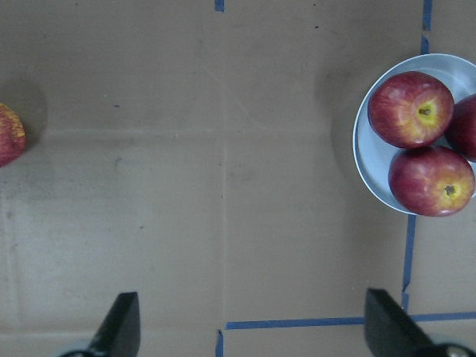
Question: Sideways distance, fingertips to the darker apple located at (430, 178) in cm?
Answer: 20.0 cm right

Question: depth from camera for the darker apple located at (430, 178)
Give it in cm.
Answer: About 37.8 cm

